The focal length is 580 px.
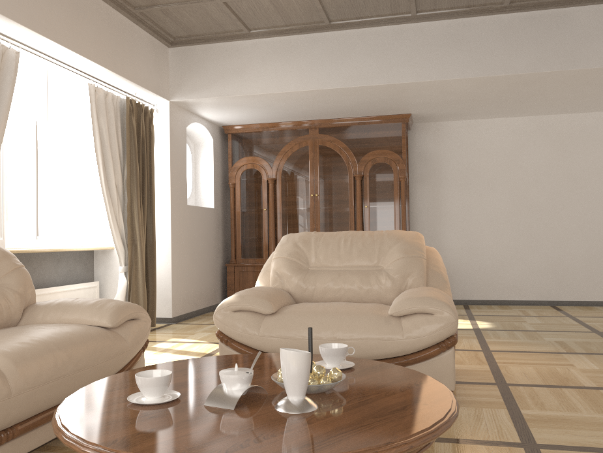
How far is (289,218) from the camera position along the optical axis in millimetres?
7166

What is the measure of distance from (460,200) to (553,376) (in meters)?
4.00

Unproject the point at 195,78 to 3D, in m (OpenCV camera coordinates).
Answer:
(-1.09, -1.52, 5.93)

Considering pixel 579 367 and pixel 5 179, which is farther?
pixel 5 179

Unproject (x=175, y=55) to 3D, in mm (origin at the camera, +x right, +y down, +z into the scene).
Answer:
(-1304, -1773, 5979)

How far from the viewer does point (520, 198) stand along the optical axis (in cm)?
710

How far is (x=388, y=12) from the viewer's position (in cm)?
530

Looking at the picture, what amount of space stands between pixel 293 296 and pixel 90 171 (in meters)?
3.56

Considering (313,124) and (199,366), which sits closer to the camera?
(199,366)

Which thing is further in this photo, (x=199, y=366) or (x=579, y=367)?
(x=579, y=367)

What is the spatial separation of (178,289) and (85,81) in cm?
227

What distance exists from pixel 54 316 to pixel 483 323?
13.7 ft

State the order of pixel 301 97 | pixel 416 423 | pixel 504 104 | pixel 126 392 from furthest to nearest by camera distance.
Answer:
pixel 504 104 → pixel 301 97 → pixel 126 392 → pixel 416 423

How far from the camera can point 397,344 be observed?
114 inches

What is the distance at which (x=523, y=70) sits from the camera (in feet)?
17.1

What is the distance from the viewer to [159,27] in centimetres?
552

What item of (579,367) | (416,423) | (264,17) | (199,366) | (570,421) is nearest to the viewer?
(416,423)

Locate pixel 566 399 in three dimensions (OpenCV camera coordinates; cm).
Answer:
(137, 89, 301)

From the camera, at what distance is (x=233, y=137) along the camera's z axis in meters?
7.35

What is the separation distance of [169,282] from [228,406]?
4543 mm

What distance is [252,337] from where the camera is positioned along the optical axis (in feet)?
10.1

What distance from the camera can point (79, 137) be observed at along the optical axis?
612 centimetres

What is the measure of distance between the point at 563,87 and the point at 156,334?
4592 mm
